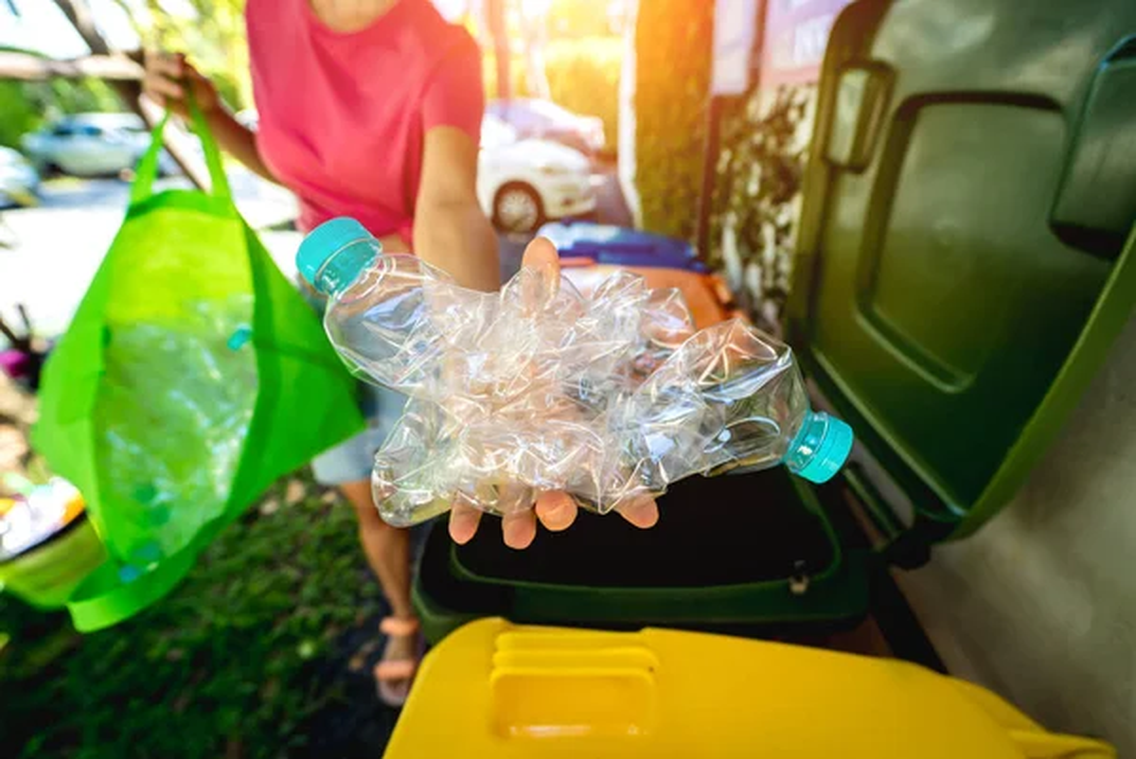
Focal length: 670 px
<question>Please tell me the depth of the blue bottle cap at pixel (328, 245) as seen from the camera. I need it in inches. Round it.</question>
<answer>10in</answer>
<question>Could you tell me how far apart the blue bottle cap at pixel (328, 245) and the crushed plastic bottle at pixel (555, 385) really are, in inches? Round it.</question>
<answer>4in</answer>
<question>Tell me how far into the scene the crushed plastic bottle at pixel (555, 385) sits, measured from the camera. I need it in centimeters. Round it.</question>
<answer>29cm</answer>
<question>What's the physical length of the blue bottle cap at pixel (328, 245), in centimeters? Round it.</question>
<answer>3cm</answer>
